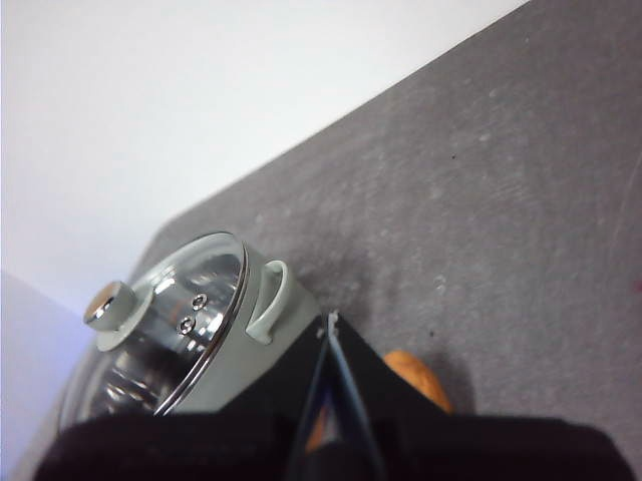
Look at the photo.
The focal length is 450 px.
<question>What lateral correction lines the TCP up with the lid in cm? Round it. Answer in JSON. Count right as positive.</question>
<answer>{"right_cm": -17}</answer>
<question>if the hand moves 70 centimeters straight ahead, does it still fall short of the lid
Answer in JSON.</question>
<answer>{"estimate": false}</answer>
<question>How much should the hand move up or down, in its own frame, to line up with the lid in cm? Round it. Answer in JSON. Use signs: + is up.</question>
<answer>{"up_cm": -20}</answer>
